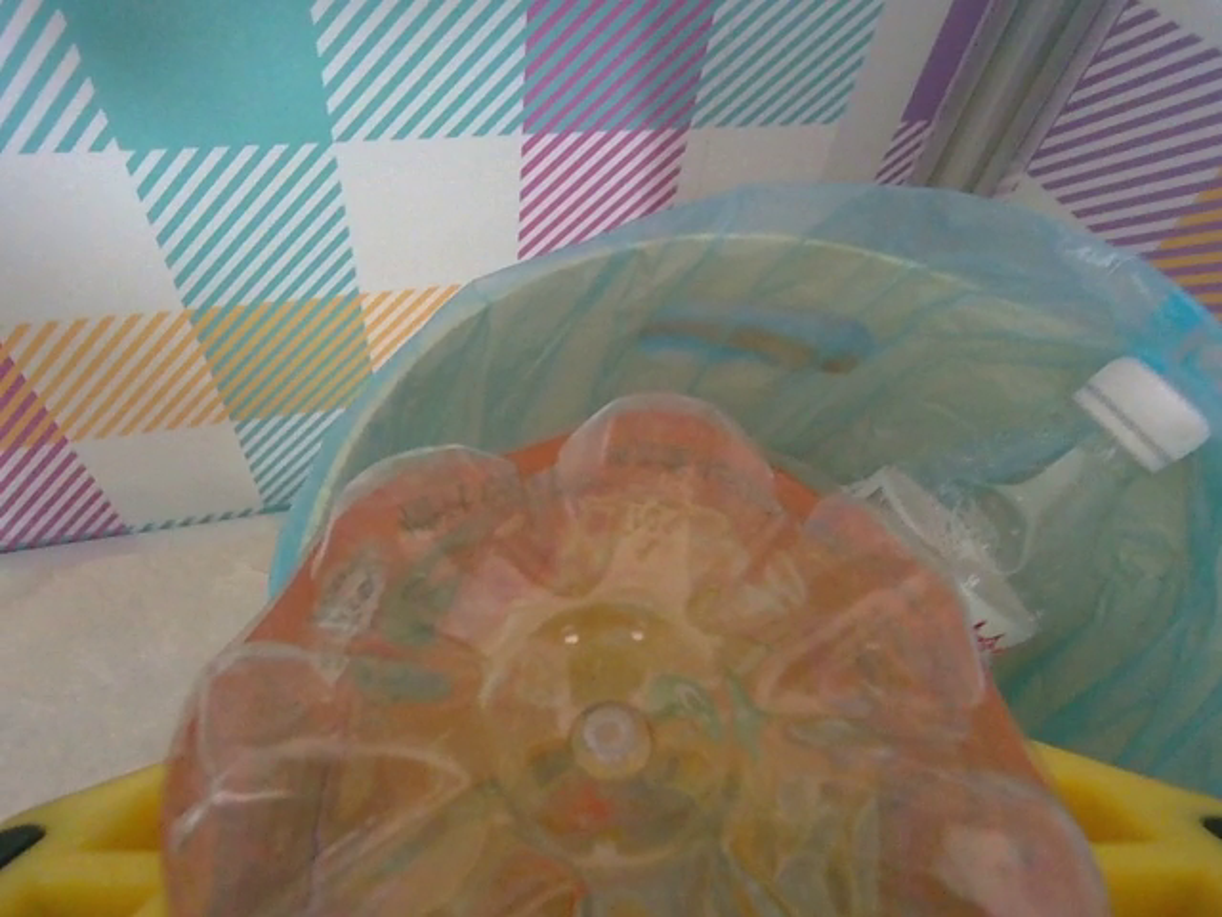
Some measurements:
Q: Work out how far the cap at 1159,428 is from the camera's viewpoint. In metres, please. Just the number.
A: 0.196
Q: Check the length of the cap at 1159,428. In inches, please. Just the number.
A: 1.2
